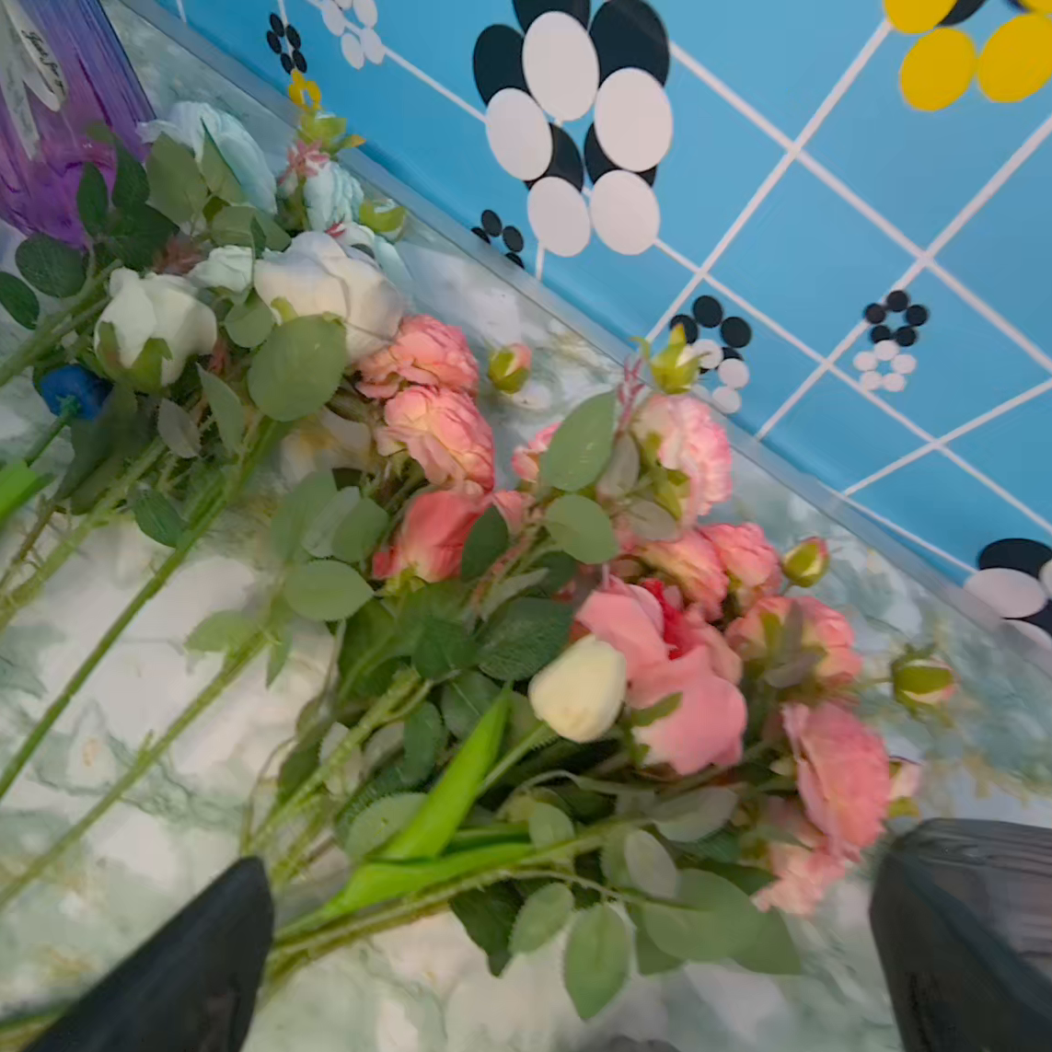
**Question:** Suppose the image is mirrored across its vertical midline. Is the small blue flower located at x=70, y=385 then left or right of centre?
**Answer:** right

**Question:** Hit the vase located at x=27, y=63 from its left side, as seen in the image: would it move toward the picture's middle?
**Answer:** yes

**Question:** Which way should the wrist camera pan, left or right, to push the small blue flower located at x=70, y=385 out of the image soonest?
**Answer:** right

